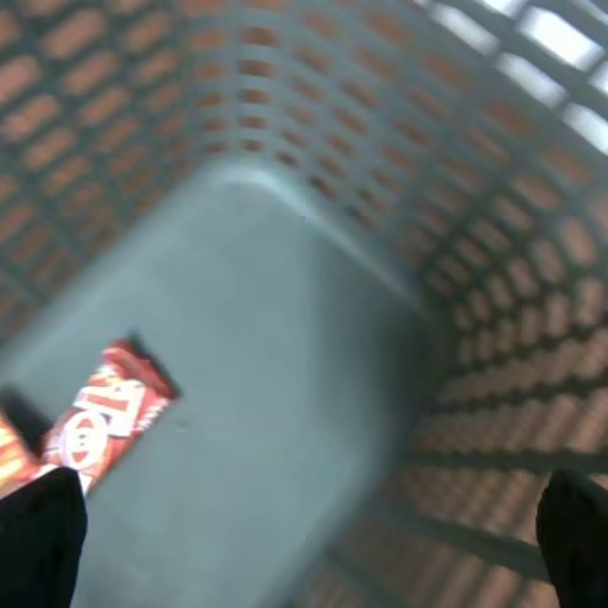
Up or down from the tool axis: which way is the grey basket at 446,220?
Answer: You'd move down.
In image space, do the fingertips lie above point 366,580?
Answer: Yes.
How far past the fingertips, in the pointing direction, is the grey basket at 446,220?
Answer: 9.3 in from the fingertips.
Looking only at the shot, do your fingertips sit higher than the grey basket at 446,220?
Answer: No.
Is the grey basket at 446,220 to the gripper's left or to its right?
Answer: The answer is right.
